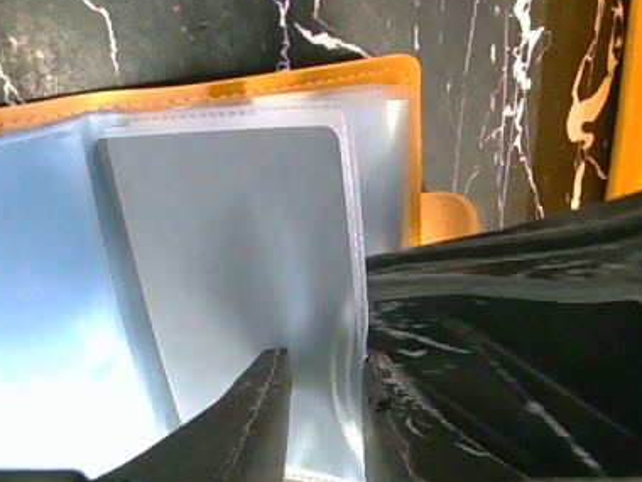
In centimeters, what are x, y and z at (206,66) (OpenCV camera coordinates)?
(-2.6, -3.9, 15.2)

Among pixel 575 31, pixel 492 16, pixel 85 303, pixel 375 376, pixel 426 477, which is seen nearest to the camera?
pixel 426 477

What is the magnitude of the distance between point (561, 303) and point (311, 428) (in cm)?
6.2

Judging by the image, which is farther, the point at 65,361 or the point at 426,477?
the point at 65,361

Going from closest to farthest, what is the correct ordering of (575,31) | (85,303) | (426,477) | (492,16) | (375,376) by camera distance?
(426,477) → (375,376) → (85,303) → (492,16) → (575,31)

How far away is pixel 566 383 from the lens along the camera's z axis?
0.125 m

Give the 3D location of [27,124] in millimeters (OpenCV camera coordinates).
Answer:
(-59, -23, 135)

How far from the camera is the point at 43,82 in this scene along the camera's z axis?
13.5 cm

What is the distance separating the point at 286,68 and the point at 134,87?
38 millimetres

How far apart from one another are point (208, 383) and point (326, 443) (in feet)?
0.104

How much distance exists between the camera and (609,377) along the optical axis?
118mm

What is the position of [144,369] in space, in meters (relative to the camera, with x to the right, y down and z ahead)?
(-0.043, 0.031, 0.159)

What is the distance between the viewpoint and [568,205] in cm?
23.7

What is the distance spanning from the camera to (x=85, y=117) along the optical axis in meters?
0.140

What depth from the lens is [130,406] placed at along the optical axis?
0.159 metres

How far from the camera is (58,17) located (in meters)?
0.134

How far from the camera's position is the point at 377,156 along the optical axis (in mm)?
163

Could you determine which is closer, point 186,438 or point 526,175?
point 186,438

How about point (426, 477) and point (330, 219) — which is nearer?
point (426, 477)

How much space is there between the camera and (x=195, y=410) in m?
0.160

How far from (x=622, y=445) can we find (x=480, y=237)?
53 millimetres

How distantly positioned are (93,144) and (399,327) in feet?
0.250
